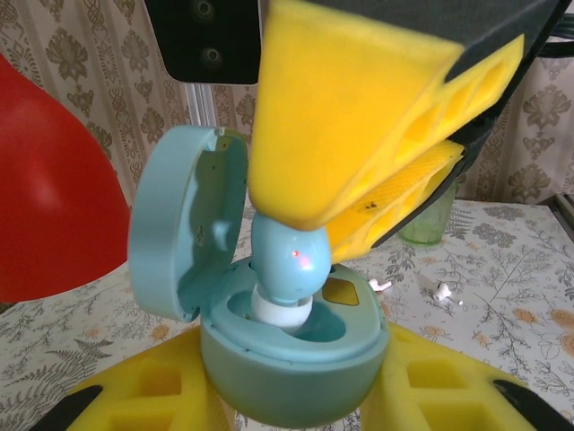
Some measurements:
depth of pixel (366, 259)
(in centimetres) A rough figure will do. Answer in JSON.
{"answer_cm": 49}
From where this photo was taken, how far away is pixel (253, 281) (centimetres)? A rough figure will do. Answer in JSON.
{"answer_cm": 8}
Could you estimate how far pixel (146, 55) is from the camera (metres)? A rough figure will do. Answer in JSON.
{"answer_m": 0.66}
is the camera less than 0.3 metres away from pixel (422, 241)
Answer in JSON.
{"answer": false}
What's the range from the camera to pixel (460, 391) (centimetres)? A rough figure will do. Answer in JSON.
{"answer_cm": 6}
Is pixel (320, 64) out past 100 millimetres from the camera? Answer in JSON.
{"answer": false}
